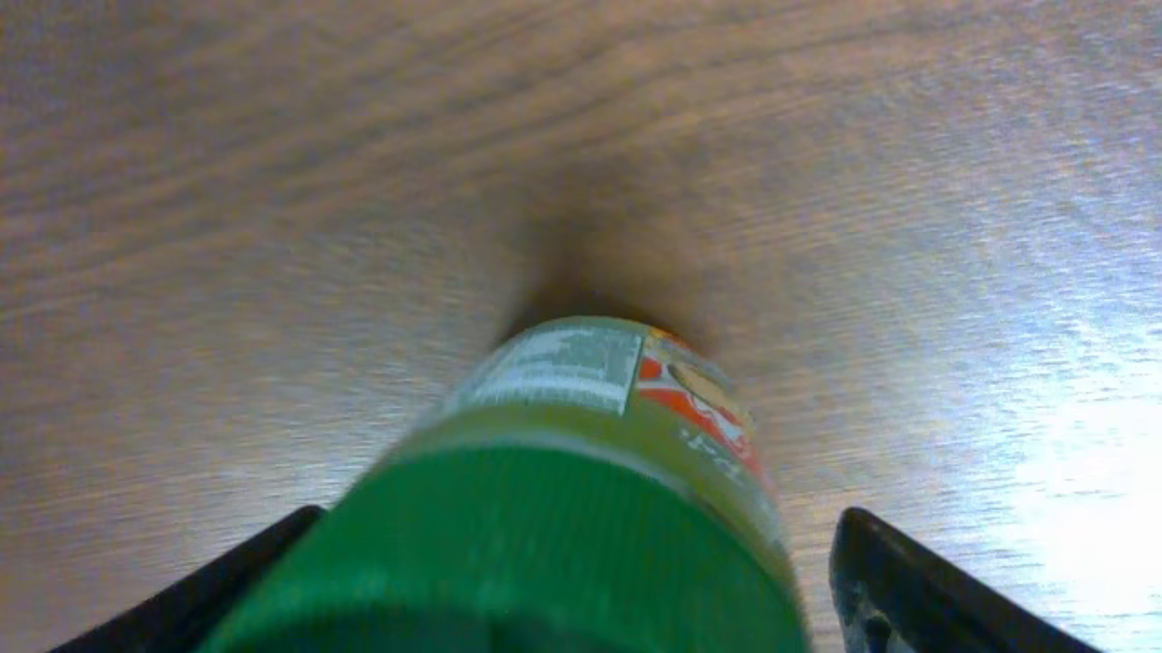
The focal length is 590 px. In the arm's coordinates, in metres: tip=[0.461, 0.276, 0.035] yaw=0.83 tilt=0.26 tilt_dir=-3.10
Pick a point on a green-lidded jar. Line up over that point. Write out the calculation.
Green-lidded jar: pixel (558, 526)
Spot straight below the gripper: (608, 438)
Error right in the image: about 0.005 m (as if seen from straight overhead; perspective puts the point's pixel left of the landing spot)
Error up in the image: about 0.025 m (as if seen from straight overhead; perspective puts the point's pixel below the landing spot)
Image right, in the arm's axes = (cos(yaw), sin(yaw)) = (cos(0.83), sin(0.83)) = (0.675, 0.738)
Image up, in the arm's axes = (-sin(yaw), cos(yaw)) = (-0.738, 0.675)
Move = error right * image right + error up * image up = 0.005 * (0.675, 0.738) + 0.025 * (-0.738, 0.675) = (-0.015, 0.021) m
Goal = tip + move = (0.461, 0.276) + (-0.015, 0.021) = (0.446, 0.297) m
Length of the move = sqrt((-0.015)^2 + 0.021^2) = 0.026 m
Lined up before moving (within 0.02 m)? 0.026 >= 0.02, so no
